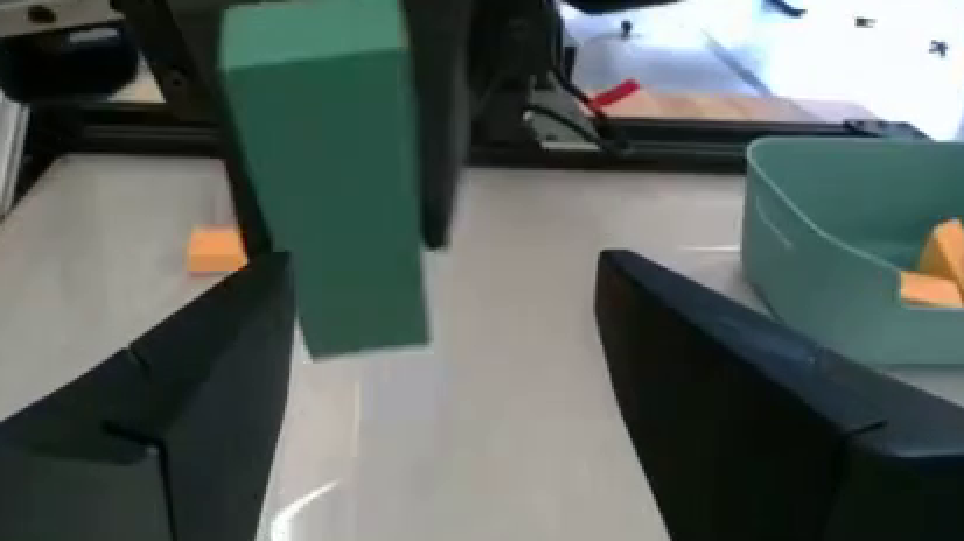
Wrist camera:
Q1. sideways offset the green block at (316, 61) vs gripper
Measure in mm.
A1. 21 mm to the left.

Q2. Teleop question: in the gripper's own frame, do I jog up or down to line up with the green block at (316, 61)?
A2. Up.

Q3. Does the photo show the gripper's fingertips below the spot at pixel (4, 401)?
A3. No.

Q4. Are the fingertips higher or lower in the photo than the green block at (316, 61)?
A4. Lower.

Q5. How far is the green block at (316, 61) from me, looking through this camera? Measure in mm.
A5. 103 mm.

